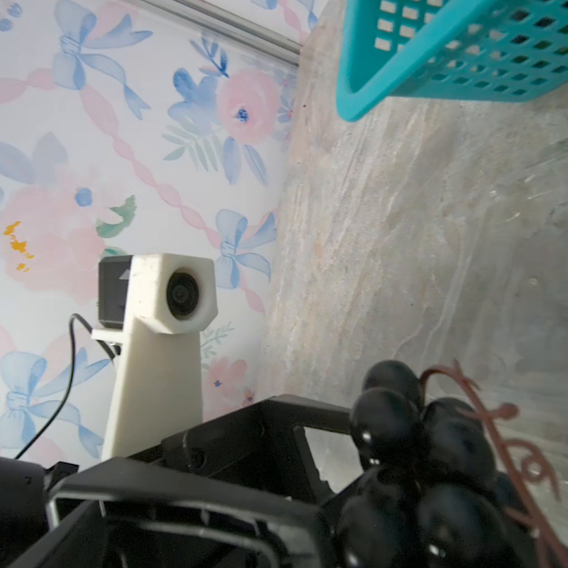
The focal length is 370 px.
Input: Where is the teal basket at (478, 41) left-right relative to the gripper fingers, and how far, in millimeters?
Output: right 79
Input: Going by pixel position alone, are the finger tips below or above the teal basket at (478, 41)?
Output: below
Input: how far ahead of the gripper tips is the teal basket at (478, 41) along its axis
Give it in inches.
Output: 5.4
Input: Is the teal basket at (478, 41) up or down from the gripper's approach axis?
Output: up
